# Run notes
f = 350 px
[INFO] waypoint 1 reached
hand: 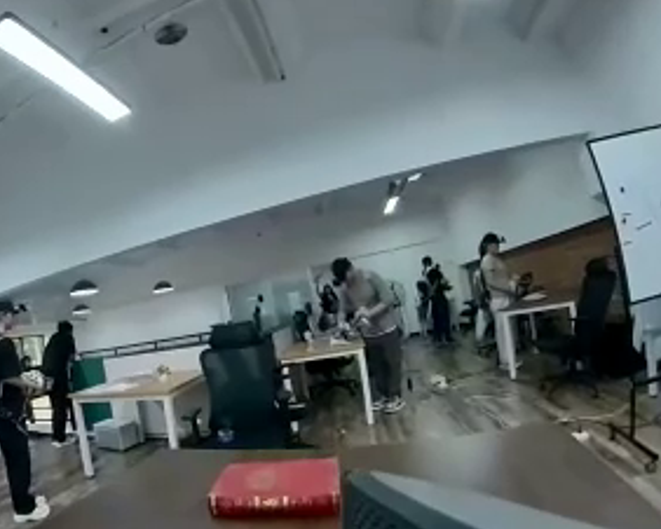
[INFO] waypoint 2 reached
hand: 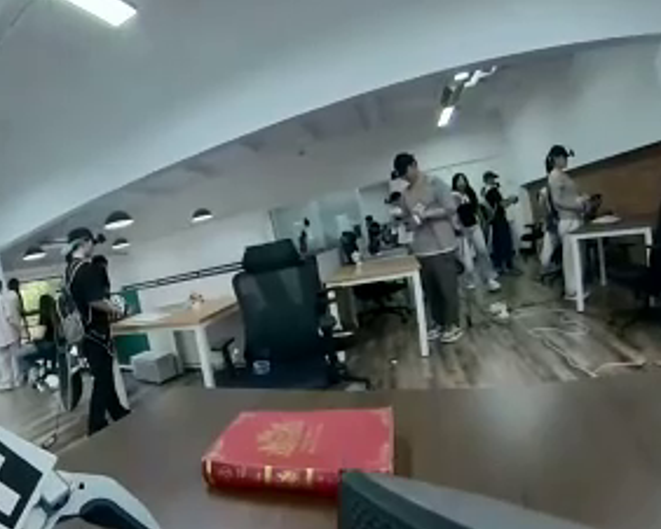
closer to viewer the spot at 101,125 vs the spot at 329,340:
The spot at 329,340
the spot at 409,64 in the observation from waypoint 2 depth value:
2.90 m
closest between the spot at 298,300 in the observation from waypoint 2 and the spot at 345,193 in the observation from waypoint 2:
The spot at 298,300 in the observation from waypoint 2
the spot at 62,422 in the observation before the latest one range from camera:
3.16 m
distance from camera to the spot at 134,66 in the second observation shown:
3.25 m
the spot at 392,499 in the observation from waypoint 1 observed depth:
0.08 m
